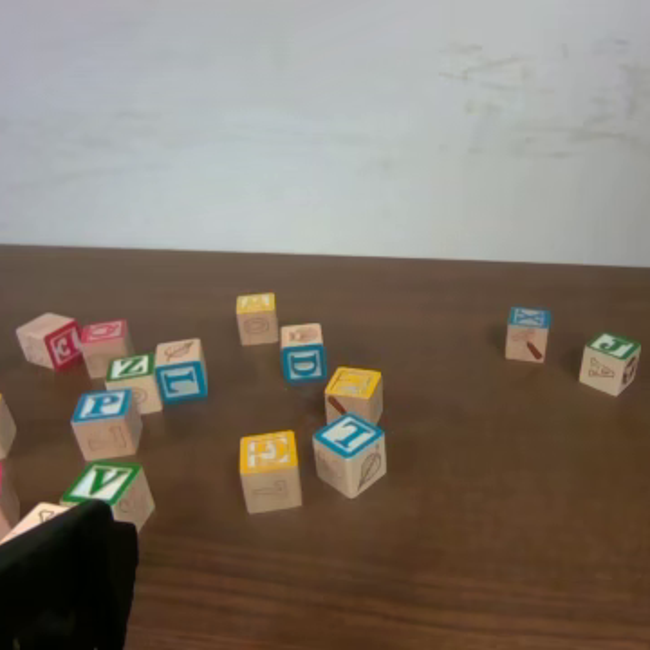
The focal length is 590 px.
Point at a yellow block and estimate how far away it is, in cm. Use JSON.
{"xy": [271, 448], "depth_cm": 33.2}
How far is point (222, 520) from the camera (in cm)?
32.7
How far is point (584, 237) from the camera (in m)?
0.63
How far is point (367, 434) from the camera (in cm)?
34.2
